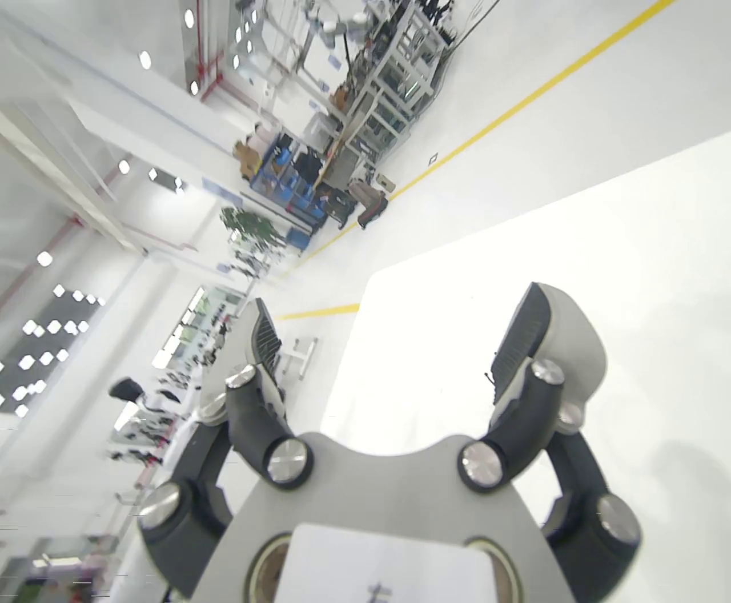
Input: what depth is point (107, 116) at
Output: Roughly 374.5cm
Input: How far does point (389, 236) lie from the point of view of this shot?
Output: Roughly 271.0cm
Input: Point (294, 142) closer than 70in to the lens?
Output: No
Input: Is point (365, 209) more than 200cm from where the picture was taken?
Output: Yes
